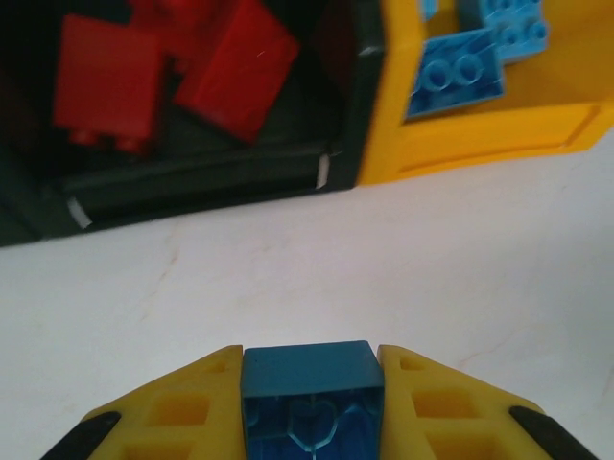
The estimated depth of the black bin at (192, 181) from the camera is 13.6 cm.
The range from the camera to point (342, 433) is 7.6 cm.
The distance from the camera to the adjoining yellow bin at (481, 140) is 15.8 cm.
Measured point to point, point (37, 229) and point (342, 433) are 12.2 cm apart.
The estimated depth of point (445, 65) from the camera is 16.7 cm.
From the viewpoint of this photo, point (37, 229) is 13.0 cm away.
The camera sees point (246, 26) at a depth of 14.1 cm.
